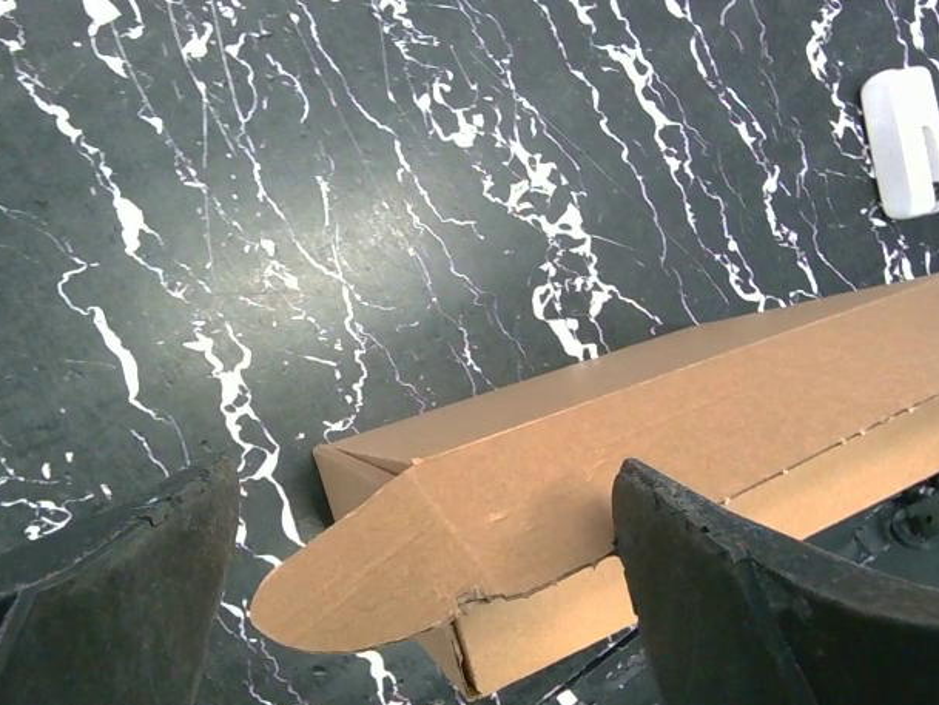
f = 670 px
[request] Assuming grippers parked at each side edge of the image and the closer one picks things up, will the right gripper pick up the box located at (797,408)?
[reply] yes
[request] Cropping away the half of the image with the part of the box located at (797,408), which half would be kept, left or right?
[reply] left
